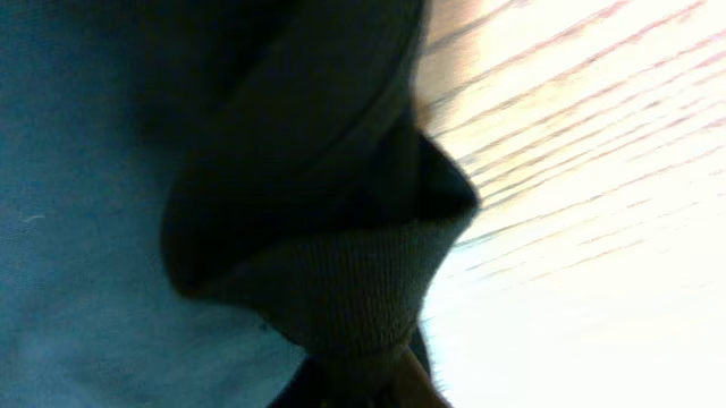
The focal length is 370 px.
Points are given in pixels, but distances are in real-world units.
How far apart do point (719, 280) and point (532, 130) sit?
11.3 cm

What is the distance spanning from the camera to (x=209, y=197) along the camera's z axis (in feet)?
0.30

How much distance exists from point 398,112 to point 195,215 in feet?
0.18

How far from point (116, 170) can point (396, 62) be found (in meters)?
0.07

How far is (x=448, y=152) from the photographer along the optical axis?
0.315 feet

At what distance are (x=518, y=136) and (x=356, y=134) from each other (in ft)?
0.15

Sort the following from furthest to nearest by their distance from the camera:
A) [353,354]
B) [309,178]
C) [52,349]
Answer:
[52,349]
[309,178]
[353,354]

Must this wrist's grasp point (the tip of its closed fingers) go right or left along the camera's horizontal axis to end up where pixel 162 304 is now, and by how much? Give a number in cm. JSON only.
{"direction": "left", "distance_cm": 5.8}

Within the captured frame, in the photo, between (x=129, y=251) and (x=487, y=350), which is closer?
(x=129, y=251)

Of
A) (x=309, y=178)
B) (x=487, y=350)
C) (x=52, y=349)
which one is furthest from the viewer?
(x=487, y=350)

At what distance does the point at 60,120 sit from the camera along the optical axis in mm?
78

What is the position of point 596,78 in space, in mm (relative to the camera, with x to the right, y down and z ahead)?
(60, -31, 92)

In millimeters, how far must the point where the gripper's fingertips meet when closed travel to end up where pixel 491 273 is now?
53

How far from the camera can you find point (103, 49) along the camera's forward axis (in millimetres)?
73

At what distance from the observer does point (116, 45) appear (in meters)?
0.07

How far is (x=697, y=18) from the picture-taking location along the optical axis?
0.09 meters

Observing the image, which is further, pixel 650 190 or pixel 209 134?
pixel 650 190

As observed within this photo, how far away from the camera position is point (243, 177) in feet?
0.29

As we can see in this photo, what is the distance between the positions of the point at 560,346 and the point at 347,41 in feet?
0.47

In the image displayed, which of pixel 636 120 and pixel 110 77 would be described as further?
pixel 636 120

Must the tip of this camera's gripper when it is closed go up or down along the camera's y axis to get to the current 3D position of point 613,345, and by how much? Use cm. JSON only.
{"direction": "down", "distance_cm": 2.4}

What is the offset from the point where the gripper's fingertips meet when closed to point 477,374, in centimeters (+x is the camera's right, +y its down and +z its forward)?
(4.8, 3.6, 5.5)

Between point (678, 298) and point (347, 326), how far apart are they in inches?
5.86

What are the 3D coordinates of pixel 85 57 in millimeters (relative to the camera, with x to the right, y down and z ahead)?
(-55, -29, 73)

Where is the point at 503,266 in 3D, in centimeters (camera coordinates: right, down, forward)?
(4.7, 2.1, 12.1)

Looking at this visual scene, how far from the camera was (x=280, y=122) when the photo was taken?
8.1cm

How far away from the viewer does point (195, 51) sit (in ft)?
0.25
